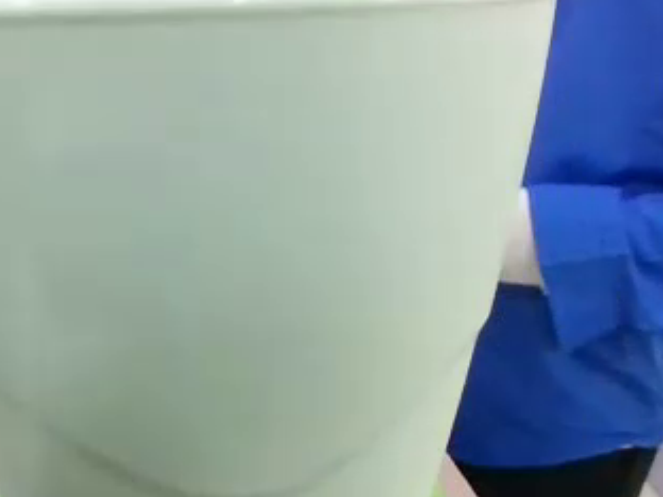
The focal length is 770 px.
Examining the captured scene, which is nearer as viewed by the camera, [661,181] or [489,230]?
[489,230]

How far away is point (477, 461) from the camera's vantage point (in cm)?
70.8

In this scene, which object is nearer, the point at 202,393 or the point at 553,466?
the point at 202,393

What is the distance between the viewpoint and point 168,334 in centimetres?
6.6

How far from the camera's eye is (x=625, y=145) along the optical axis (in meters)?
0.560

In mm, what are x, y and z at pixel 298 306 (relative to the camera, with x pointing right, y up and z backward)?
(-3, -5, -66)

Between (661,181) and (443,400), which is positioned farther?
(661,181)

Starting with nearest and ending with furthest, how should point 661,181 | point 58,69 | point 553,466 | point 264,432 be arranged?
1. point 58,69
2. point 264,432
3. point 661,181
4. point 553,466

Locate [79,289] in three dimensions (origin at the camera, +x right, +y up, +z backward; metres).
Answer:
(-0.021, -0.003, -0.063)

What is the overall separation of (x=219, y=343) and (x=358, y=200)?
0.68 inches

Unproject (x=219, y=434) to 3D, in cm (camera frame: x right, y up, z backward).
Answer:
(-1.1, -1.8, -7.3)

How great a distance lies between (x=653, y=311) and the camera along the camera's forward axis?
0.528 meters

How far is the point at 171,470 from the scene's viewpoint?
0.076 metres

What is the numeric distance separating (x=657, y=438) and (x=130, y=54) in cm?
69.3

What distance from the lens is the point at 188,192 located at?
5.8 cm

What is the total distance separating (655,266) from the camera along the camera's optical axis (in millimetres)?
524

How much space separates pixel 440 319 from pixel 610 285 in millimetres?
498

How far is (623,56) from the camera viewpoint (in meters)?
0.543

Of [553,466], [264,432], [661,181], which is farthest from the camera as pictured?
[553,466]

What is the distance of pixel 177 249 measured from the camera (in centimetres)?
6.1

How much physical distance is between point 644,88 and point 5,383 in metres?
0.556

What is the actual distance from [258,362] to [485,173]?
0.089 ft
